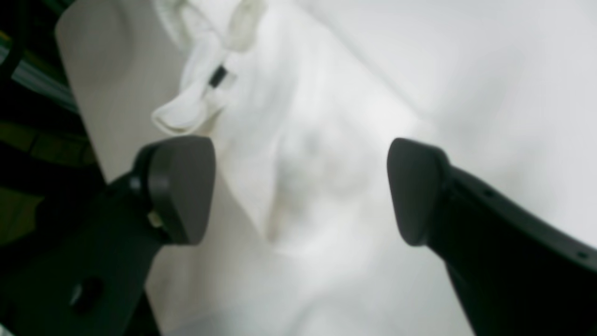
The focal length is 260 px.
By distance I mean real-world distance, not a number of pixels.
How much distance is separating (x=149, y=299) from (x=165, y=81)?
0.277m

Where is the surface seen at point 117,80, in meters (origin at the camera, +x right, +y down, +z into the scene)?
(-0.275, -0.133, 0.385)

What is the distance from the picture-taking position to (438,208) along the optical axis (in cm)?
7.2

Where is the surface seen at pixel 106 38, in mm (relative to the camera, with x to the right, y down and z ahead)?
(-328, -222, 430)

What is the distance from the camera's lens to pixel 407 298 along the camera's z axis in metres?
0.206

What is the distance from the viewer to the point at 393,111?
256mm

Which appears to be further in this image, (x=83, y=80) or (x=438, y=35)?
(x=83, y=80)

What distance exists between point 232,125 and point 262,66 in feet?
0.263

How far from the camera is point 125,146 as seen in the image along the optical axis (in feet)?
1.114

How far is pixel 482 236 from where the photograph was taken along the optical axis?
0.060 metres

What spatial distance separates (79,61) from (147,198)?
0.524 metres

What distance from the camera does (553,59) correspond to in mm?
235

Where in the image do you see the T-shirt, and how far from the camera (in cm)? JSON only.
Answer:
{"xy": [289, 154], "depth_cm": 27.1}

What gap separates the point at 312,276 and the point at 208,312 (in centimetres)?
10.7

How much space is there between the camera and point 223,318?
0.782ft

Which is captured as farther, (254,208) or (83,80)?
(83,80)

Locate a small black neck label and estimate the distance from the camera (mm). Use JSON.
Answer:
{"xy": [218, 76], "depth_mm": 312}

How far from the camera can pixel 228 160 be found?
28.9 cm
